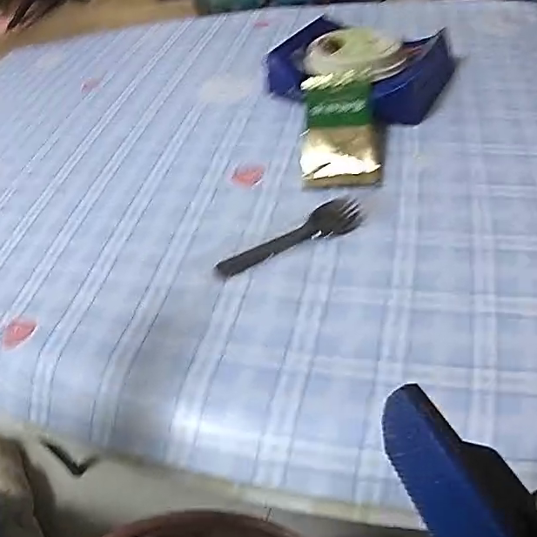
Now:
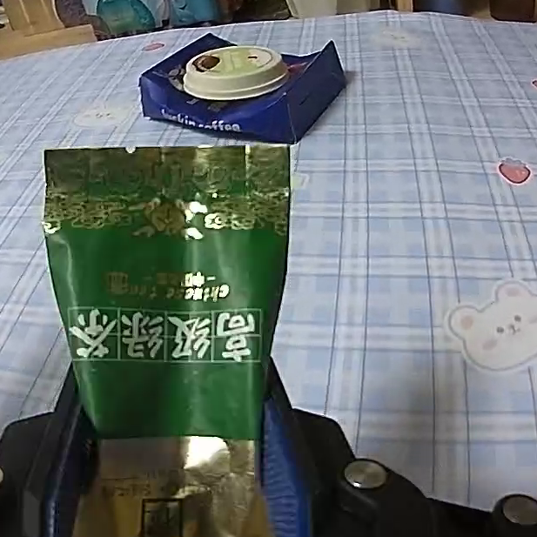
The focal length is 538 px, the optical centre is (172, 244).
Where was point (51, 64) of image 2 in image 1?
[157, 39]
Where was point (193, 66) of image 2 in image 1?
[317, 48]
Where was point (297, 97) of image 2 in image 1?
[420, 81]
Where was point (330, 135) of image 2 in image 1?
[447, 118]
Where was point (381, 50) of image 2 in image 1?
[484, 38]
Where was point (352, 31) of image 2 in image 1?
[452, 17]
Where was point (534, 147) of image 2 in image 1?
out of view
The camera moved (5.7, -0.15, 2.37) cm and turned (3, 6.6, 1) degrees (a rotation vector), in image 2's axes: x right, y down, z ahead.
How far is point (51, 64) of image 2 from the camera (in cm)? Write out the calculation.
In image 1: (157, 39)
Lens distortion: too large to triangulate
Estimated depth ~ 68.5 cm
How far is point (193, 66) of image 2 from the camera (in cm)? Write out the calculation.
In image 1: (317, 48)
Lens distortion: too large to triangulate
Estimated depth ~ 43.7 cm
